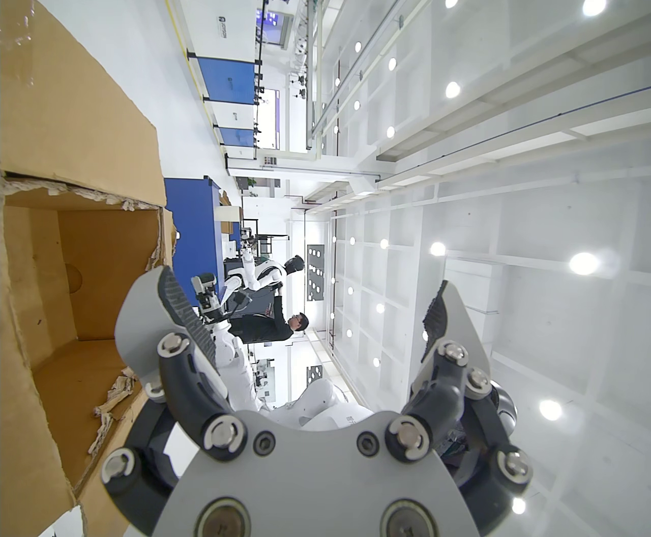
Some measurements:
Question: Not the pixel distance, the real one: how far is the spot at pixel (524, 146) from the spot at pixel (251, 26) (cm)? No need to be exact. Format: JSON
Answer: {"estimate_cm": 495}

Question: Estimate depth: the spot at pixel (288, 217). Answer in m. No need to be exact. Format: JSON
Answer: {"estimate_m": 9.41}

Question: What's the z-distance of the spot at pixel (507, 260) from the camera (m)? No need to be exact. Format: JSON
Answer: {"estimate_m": 5.44}

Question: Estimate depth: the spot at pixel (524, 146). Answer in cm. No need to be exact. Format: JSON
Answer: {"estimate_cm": 429}

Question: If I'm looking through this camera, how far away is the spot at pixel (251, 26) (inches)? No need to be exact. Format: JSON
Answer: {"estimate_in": 110}

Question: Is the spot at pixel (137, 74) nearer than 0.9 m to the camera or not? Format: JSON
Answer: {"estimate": false}

